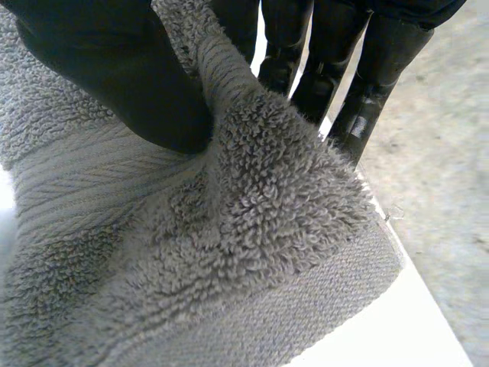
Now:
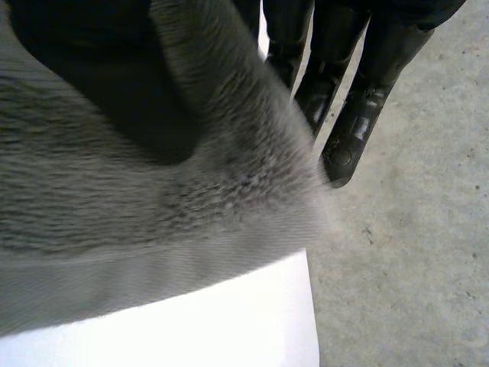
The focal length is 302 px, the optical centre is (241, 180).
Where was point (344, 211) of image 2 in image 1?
[444, 228]
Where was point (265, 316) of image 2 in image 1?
[409, 356]
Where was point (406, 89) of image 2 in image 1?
[456, 99]
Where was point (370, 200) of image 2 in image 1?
[468, 210]
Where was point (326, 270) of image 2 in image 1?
[451, 292]
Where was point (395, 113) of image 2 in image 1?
[455, 123]
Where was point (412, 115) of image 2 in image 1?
[474, 119]
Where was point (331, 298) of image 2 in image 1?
[470, 321]
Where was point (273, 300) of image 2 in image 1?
[410, 337]
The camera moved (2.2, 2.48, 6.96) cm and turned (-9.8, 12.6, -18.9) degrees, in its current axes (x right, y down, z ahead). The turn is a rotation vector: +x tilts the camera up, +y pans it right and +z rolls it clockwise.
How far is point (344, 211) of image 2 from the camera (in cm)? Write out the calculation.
In image 1: (444, 228)
Lens distortion: small
With the camera's turn undone = (444, 228) rotated by (9.8, -12.6, 18.9) degrees = (342, 219)
Parallax in y = 219 - 211 = 8 px, too small to triangulate
Depth ≈ 50.6 cm
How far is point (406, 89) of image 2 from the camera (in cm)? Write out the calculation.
In image 1: (456, 99)
Lens distortion: small
With the camera's turn undone = (456, 99) rotated by (9.8, -12.6, 18.9) degrees = (396, 115)
Parallax in y = 115 - 89 = 26 px
Pixels from centre = 115 - 180 = -65 px
Depth = (focal length × move down - pixels from centre × move ahead) / parallax = (302 × 2.48 - (-65) × 6.96) / 26 = (748.96 - (-452.4)) / 26 = 1201.36 / 26 = 46.2 cm
